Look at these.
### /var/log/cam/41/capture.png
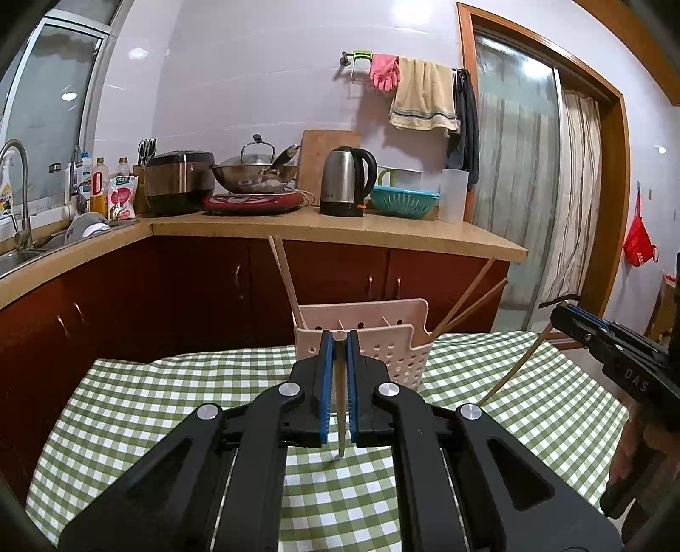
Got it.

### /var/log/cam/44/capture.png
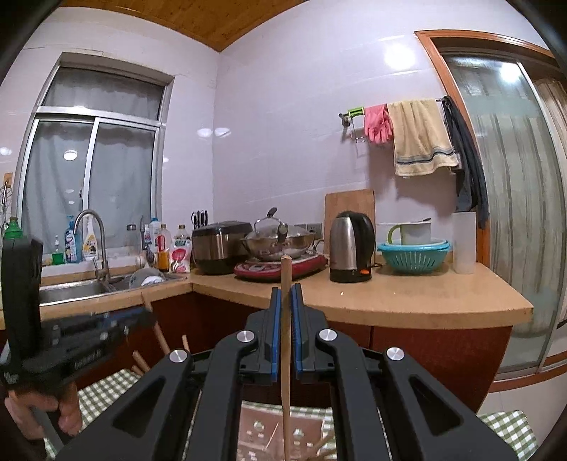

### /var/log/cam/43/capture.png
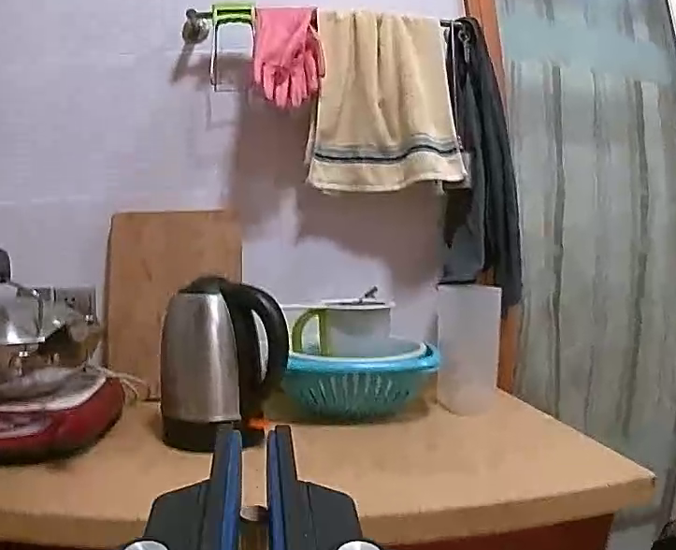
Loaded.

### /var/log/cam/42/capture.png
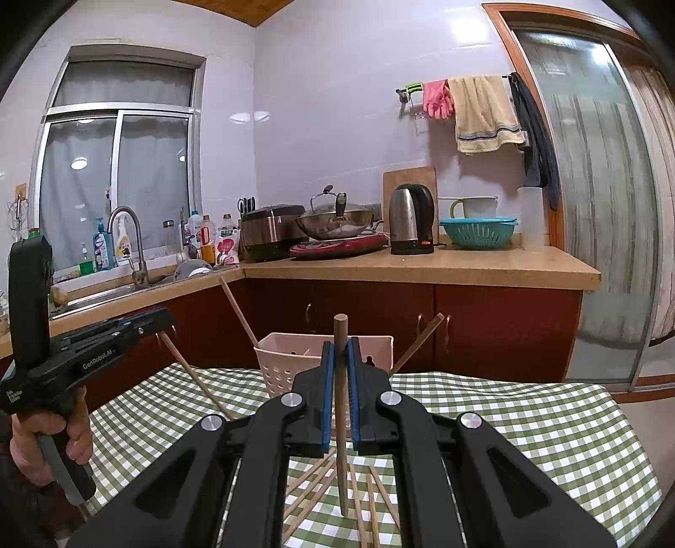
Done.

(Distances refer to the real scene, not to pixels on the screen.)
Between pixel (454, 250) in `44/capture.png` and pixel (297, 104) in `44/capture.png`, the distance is 114.5 centimetres.
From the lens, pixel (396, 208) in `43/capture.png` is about 114.7 centimetres away.
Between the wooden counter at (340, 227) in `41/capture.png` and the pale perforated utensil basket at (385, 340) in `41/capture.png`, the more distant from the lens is the wooden counter.
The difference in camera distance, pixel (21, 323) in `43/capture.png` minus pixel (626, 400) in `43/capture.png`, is -87.9 centimetres.
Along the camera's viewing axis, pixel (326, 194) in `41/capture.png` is 82.3 centimetres out.
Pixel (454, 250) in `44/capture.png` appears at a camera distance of 60.3 centimetres.
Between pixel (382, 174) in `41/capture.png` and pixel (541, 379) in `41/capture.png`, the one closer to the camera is pixel (541, 379) in `41/capture.png`.
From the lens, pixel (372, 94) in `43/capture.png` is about 104.1 centimetres away.
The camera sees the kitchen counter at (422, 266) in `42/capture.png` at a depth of 59.4 centimetres.
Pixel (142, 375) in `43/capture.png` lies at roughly 100.9 centimetres from the camera.
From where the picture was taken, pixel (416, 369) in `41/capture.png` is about 33.6 centimetres away.
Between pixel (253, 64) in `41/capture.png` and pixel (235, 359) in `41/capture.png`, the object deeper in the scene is pixel (253, 64) in `41/capture.png`.
